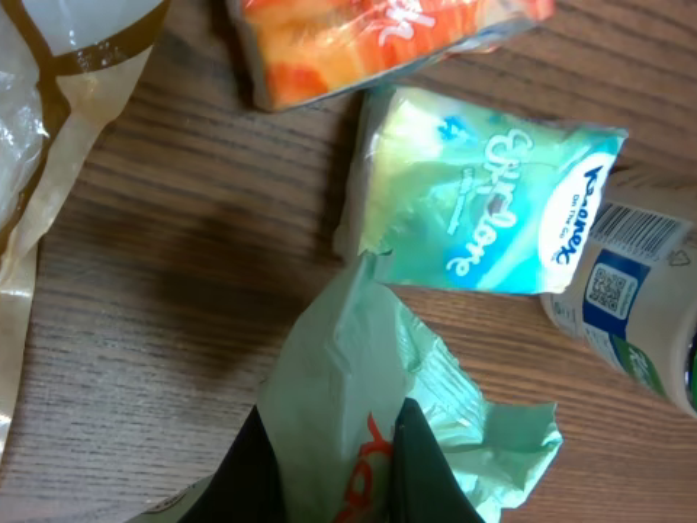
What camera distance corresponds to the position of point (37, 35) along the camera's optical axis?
0.305ft

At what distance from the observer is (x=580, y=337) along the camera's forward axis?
6.54 inches

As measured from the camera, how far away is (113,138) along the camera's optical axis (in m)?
0.122

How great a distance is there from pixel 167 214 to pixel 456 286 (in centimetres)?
8.6

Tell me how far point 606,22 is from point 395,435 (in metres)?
0.151

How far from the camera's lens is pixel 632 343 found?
0.141 meters

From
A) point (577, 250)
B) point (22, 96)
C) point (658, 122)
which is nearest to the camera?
point (22, 96)

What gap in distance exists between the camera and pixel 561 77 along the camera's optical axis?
15.8cm

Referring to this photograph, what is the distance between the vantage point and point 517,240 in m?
0.137

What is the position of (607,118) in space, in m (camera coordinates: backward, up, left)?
(-0.169, 0.049, -0.088)

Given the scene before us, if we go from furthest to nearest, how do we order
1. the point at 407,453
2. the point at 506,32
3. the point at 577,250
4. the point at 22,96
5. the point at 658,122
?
1. the point at 658,122
2. the point at 577,250
3. the point at 506,32
4. the point at 22,96
5. the point at 407,453

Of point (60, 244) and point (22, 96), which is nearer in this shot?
point (22, 96)

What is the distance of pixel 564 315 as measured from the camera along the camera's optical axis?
0.167 metres

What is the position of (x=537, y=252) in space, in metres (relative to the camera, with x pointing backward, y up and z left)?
(-0.140, 0.003, -0.054)

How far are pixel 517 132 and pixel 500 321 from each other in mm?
82

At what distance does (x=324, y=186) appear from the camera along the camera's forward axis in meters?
0.145

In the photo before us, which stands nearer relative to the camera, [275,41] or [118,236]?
[275,41]

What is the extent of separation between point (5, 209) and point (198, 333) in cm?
6.5

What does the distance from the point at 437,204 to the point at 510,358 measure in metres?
0.094

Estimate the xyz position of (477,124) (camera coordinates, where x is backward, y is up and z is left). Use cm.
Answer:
(-12.3, 3.5, -3.2)

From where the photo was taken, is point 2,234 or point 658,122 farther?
point 658,122

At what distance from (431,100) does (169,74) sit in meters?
0.069

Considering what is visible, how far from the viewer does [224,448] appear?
16.5 centimetres
